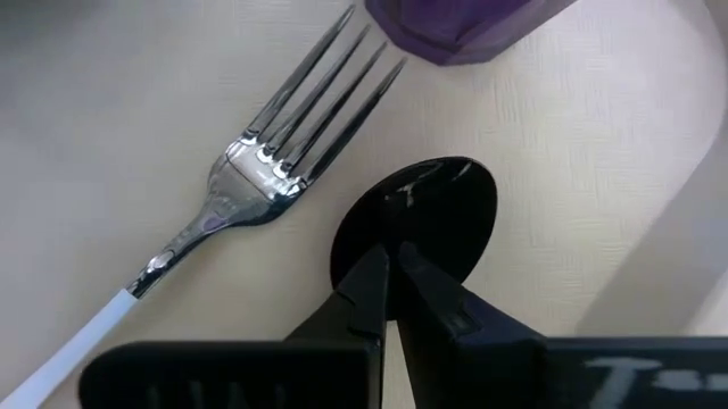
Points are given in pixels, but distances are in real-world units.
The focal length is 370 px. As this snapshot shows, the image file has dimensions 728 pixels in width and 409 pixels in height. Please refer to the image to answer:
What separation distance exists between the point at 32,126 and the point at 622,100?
7.34 inches

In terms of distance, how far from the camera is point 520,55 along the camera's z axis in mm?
125

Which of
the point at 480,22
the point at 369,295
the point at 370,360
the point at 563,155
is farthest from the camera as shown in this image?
the point at 563,155

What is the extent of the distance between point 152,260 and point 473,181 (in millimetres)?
95

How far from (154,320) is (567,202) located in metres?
0.131

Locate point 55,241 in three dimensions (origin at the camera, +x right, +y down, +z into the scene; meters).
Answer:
(-0.085, 0.010, 0.101)

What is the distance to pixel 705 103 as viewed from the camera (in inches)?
5.18

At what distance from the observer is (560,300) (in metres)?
0.117

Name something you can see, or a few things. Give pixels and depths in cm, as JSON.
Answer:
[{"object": "dark spoon", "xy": [427, 216], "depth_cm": 10.8}, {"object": "cup", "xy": [456, 27], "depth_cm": 10.0}]

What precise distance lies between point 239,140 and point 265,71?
0.91 inches

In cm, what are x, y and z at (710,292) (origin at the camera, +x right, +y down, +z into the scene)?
(10.9, 2.8, 11.5)

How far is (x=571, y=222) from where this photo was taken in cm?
12.1

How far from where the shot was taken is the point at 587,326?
0.117 m

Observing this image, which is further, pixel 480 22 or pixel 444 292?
pixel 480 22

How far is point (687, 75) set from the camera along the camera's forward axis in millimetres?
132

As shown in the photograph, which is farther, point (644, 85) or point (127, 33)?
point (644, 85)

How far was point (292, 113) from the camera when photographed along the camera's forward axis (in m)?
0.113

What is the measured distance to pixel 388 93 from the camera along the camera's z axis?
0.385 ft
